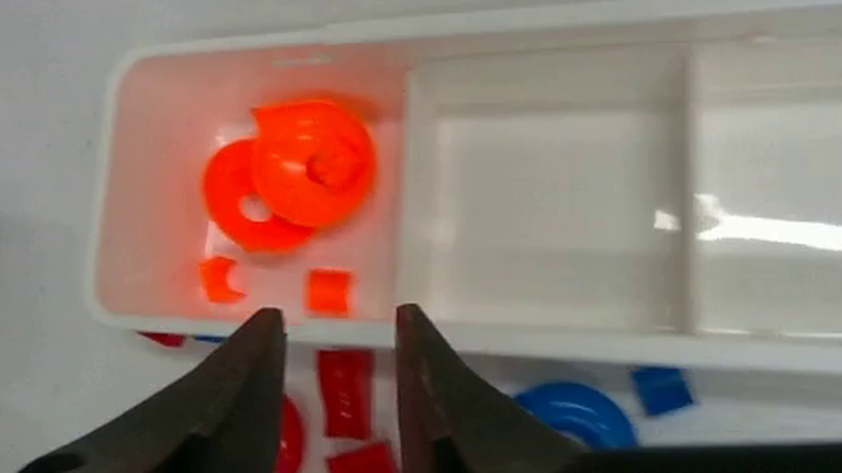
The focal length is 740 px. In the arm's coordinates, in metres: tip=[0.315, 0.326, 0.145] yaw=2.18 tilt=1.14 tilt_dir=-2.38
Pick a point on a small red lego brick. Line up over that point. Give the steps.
Small red lego brick: pixel (367, 468)
Where the gripper would land: (467, 357)
Offset right in the image ≈ -0.036 m
Offset up in the image ≈ -0.038 m
Image right, in the arm's axes = (cos(yaw), sin(yaw)) = (cos(2.18), sin(2.18)) = (-0.572, 0.820)
Image up, in the arm's axes = (-sin(yaw), cos(yaw)) = (-0.820, -0.572)
Move = offset right × image right + offset up × image up = -0.036 × (-0.572, 0.820) + (-0.038) × (-0.820, -0.572) = (0.052, -0.008) m
New position = tip + move = (0.315, 0.326) + (0.052, -0.008) = (0.367, 0.318) m
Distance to move = √(0.052² + (-0.008)²) = 0.053 m
Lined up to begin with (within 0.02 m)? 0.053 ≥ 0.02, so no
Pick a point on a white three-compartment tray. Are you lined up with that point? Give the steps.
White three-compartment tray: pixel (703, 179)
Where the gripper would land: (467, 357)
Offset right in the image ≈ 0.082 m
Offset up in the image ≈ 0.054 m
Image right, in the arm's axes = (cos(yaw), sin(yaw)) = (cos(2.18), sin(2.18)) = (-0.572, 0.820)
Image up, in the arm's axes = (-sin(yaw), cos(yaw)) = (-0.820, -0.572)
Move = offset right × image right + offset up × image up = 0.082 × (-0.572, 0.820) + 0.054 × (-0.820, -0.572) = (-0.091, 0.036) m
New position = tip + move = (0.315, 0.326) + (-0.091, 0.036) = (0.224, 0.362) m
Distance to move = √((-0.091)² + 0.036²) = 0.098 m
Lined up (within 0.02 m)? 0.098 ≥ 0.02, so no
